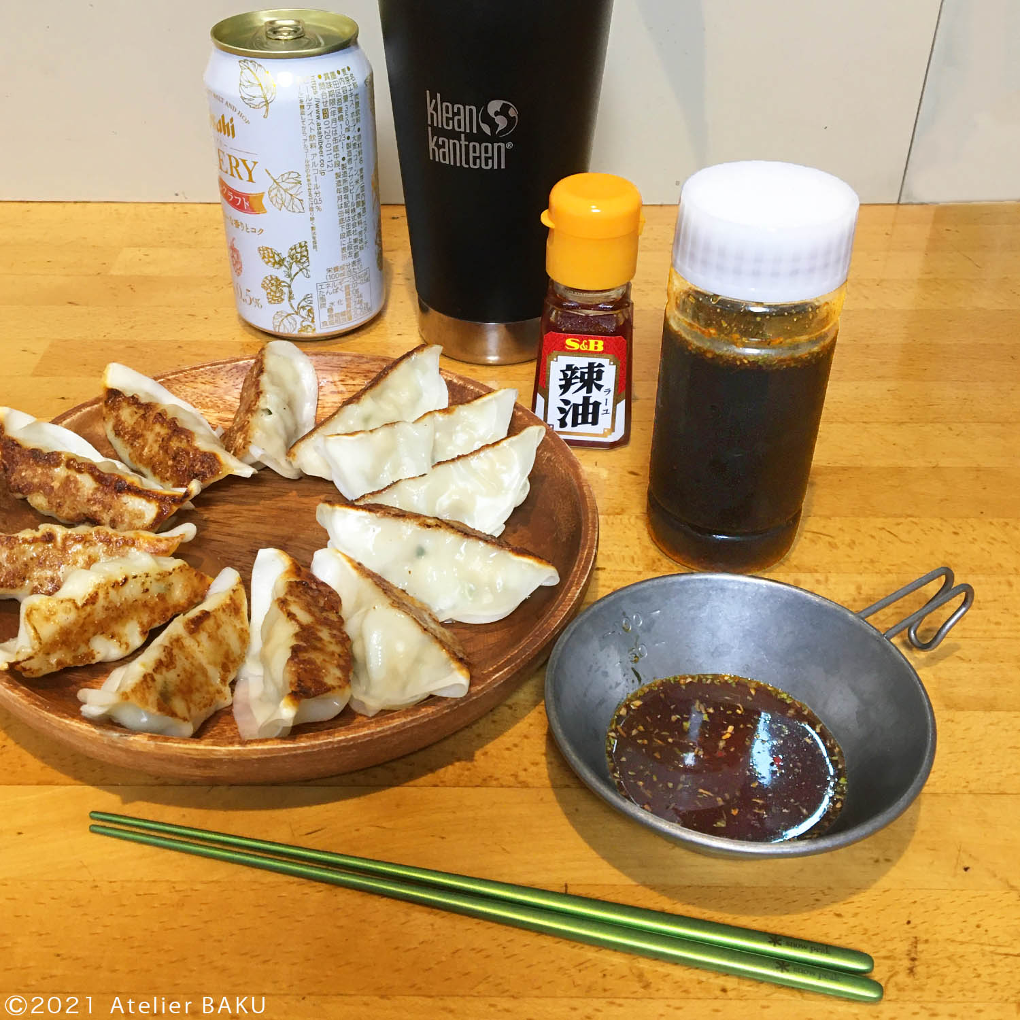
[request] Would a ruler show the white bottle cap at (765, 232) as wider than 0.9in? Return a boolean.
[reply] true
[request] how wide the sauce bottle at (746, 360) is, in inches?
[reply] around 2.1in
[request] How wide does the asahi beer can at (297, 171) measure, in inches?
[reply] around 2.5in
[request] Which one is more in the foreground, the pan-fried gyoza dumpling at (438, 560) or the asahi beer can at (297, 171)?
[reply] the pan-fried gyoza dumpling
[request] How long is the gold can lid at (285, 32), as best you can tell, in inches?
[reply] around 2.3in
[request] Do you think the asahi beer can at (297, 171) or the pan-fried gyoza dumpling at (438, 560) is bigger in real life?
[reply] the asahi beer can
